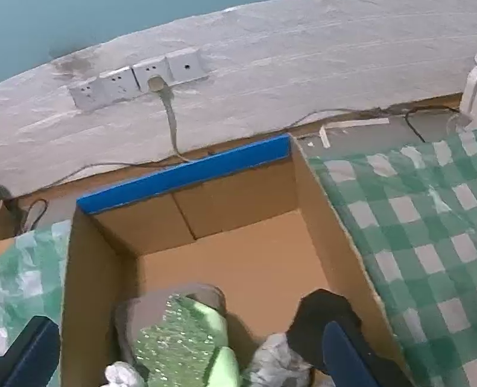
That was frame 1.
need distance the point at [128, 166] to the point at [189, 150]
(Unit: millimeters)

186 mm

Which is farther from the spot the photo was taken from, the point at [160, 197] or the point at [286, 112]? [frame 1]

The point at [286, 112]

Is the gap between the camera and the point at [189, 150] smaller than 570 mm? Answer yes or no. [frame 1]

No

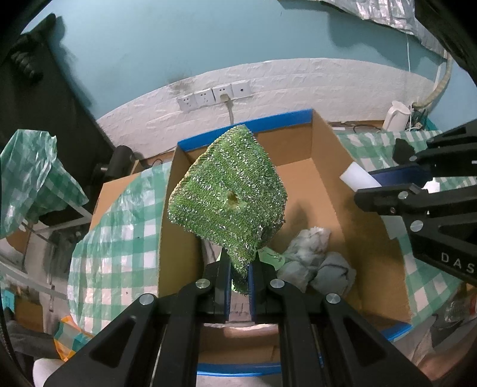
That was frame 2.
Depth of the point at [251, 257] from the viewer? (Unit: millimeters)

97 mm

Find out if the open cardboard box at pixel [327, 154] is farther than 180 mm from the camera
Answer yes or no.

Yes

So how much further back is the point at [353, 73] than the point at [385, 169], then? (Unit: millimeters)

486 mm

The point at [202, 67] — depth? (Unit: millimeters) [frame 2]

607 mm

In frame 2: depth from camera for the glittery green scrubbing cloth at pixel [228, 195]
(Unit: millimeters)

98 mm

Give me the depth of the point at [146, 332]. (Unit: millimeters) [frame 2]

47 mm

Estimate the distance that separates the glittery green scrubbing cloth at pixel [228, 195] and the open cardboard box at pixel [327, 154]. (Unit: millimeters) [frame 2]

208 mm

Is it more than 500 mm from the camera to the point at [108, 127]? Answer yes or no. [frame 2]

Yes

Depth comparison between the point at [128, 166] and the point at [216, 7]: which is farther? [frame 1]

The point at [128, 166]

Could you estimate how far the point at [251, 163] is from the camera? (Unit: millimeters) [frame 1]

354 mm

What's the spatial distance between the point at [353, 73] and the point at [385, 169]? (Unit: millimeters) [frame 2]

889 mm

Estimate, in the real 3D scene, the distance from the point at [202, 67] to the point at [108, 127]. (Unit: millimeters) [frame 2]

609 mm

